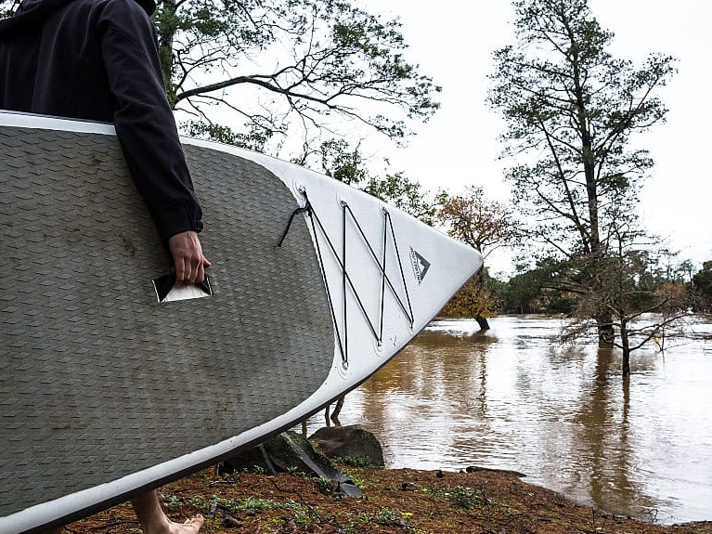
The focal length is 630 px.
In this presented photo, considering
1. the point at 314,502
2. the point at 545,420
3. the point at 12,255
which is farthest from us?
the point at 545,420

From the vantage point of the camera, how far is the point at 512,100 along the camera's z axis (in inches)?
735

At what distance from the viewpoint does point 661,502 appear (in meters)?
5.12

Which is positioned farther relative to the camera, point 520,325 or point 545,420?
point 520,325

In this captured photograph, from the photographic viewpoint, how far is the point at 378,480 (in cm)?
439

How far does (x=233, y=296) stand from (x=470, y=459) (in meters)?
5.09

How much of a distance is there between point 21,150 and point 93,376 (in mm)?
480

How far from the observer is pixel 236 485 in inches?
129

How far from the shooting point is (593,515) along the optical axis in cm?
417

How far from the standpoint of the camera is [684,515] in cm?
480

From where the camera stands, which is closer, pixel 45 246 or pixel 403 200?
pixel 45 246

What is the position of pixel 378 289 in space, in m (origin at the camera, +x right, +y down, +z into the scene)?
(0.10, 0.11, 2.97)

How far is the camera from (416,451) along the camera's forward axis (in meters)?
6.45

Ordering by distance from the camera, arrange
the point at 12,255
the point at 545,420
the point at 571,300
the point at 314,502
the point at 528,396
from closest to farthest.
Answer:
the point at 12,255 < the point at 314,502 < the point at 545,420 < the point at 528,396 < the point at 571,300

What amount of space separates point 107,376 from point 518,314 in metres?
39.5

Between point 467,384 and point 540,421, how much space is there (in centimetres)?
287

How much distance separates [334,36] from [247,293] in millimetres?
7718

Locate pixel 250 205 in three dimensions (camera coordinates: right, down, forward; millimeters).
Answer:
(-323, -187, 1904)

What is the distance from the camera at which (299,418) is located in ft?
6.15

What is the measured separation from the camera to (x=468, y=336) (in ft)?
72.4

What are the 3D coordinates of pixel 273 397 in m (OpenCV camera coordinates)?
(-0.23, 0.37, 1.77)

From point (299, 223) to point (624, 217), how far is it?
1609 centimetres

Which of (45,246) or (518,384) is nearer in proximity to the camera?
(45,246)
